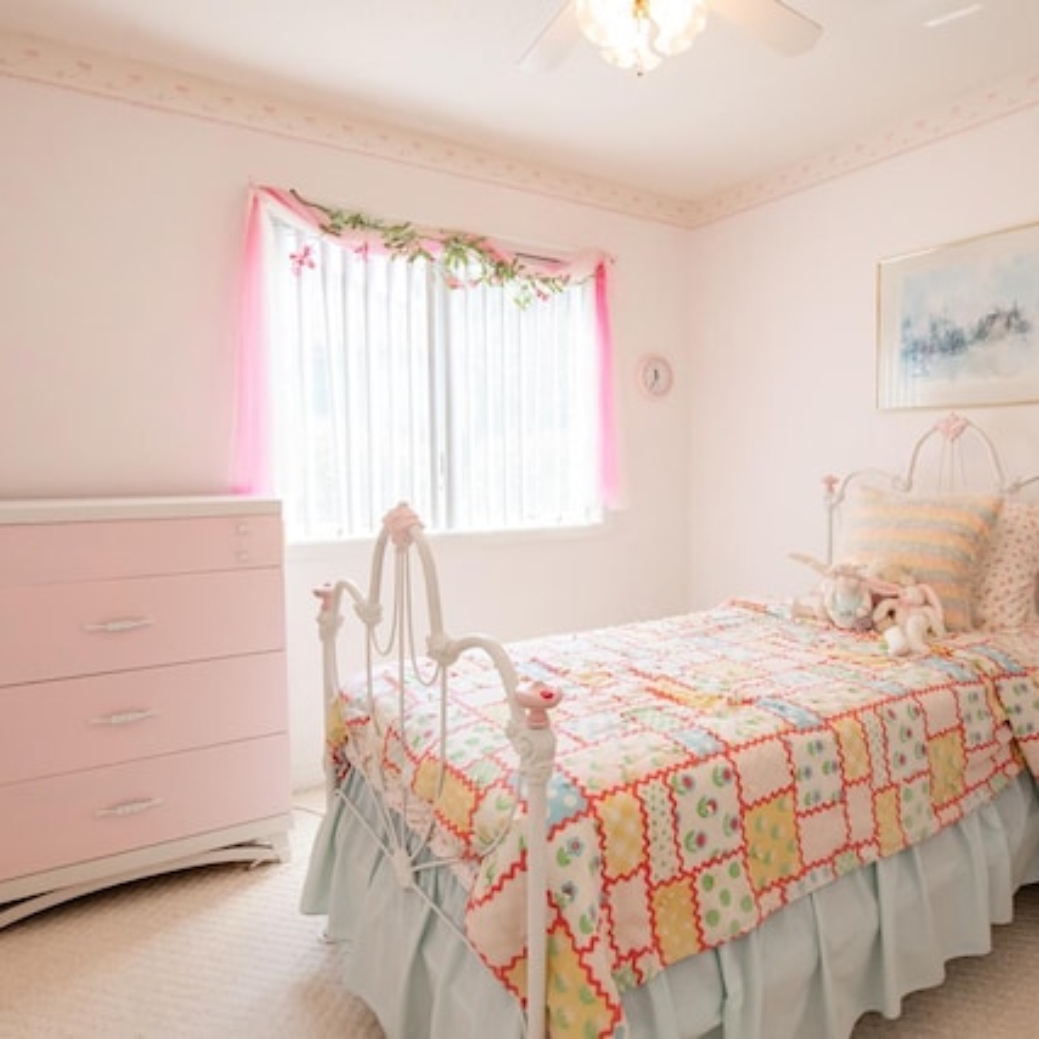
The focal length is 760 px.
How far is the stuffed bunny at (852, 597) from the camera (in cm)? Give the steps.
Opposite edges: (801, 565), (901, 574)
Physical span ≈ 32.8 cm
Apparent span = √((901 - 801)² + (574 - 565)²) = 100 px
Distance = focal length · physical span / apparent span = 760 · 32.8 / 100 = 249.3 cm
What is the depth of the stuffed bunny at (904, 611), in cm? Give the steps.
Opposite edges: (907, 575), (907, 655)
Physical span ≈ 25.1 cm
Apparent span = 655 - 575 = 80 px
Distance = focal length · physical span / apparent span = 760 · 25.1 / 80 = 238.4 cm
